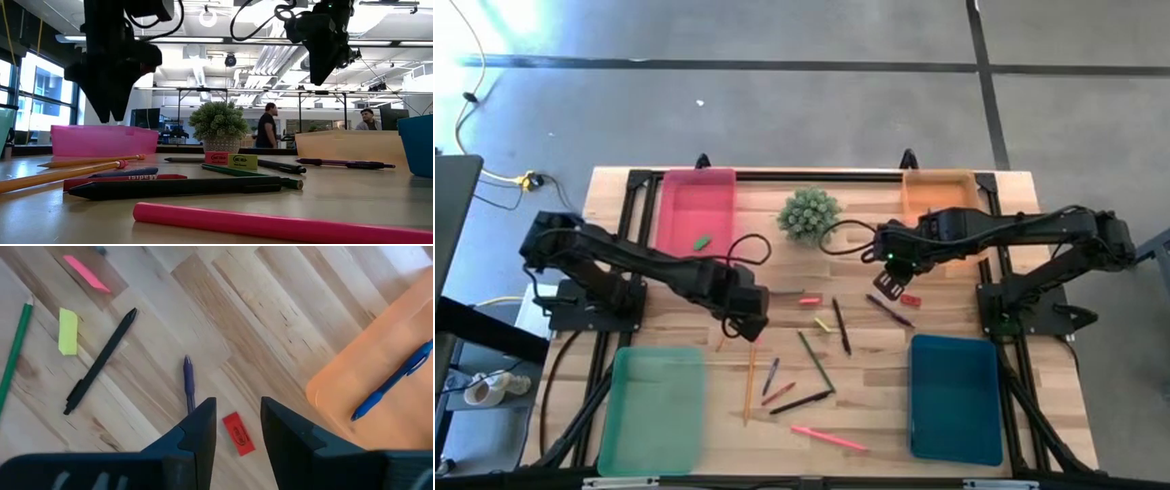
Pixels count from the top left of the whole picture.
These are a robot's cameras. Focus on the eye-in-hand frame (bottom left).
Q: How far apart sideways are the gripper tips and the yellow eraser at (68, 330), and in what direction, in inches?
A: Around 7.0in to the left.
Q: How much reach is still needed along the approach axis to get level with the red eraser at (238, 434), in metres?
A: Roughly 0.120m.
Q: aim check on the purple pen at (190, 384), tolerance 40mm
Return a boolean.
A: false
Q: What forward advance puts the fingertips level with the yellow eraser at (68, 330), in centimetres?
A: About 14.1cm along the axis.
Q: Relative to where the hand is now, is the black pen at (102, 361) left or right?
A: Left!
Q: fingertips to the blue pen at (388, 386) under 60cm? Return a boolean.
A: true
